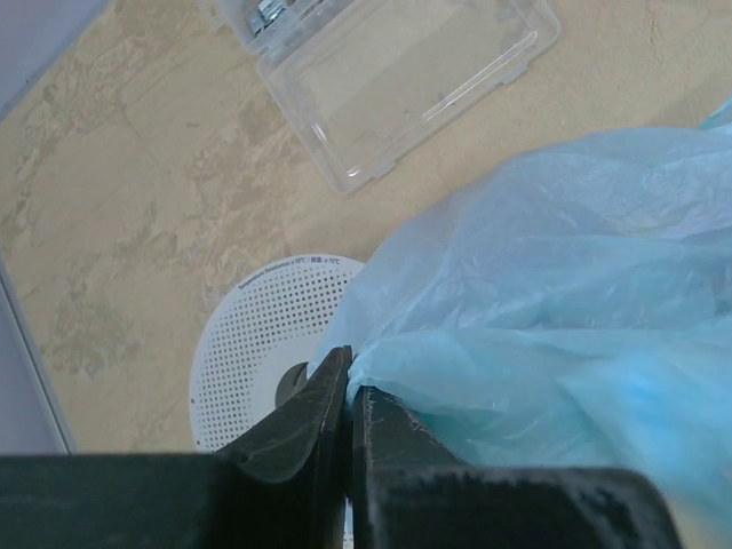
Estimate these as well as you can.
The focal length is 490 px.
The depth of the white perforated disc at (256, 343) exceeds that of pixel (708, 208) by 0.183m.
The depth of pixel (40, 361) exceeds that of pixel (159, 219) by 0.072m.
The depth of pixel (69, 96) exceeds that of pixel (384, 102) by 0.140m.
